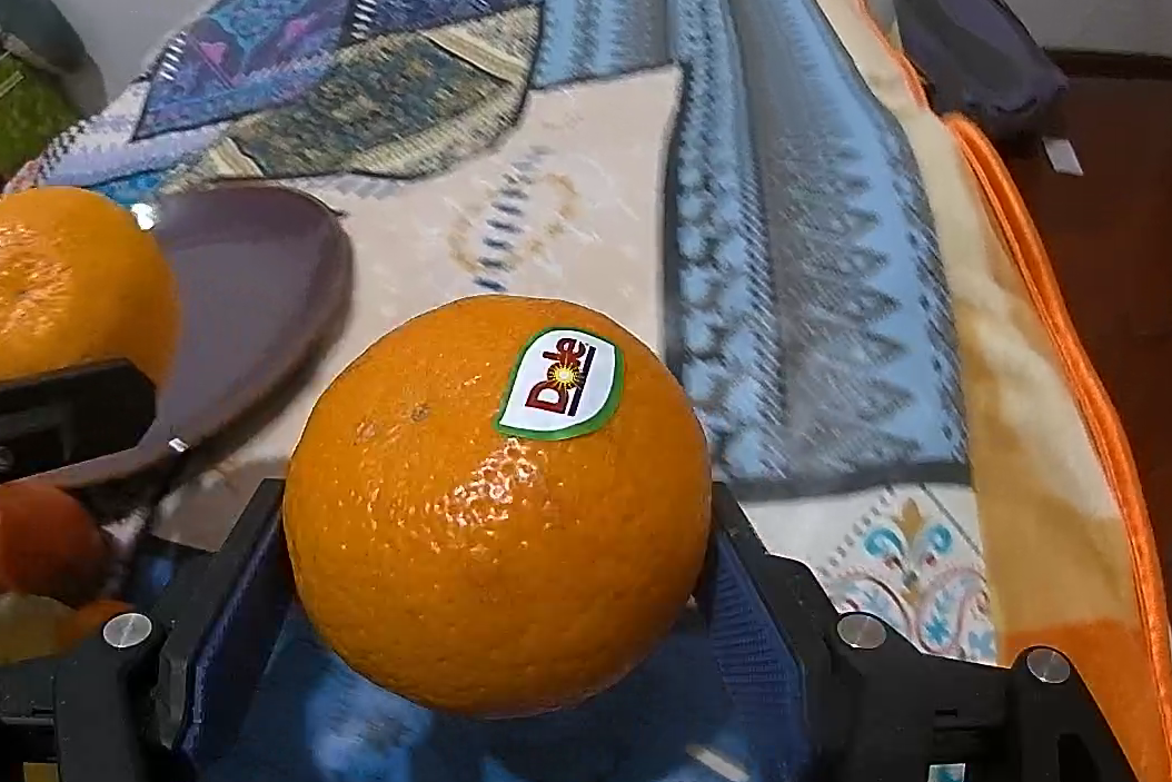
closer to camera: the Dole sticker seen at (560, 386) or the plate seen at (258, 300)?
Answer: The Dole sticker
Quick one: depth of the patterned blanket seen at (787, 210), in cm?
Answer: ~19.7 cm
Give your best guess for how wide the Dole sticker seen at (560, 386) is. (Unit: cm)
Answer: ~1.4 cm
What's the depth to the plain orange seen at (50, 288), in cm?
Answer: ~12.0 cm
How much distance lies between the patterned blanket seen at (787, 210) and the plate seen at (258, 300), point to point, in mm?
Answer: ~210 mm
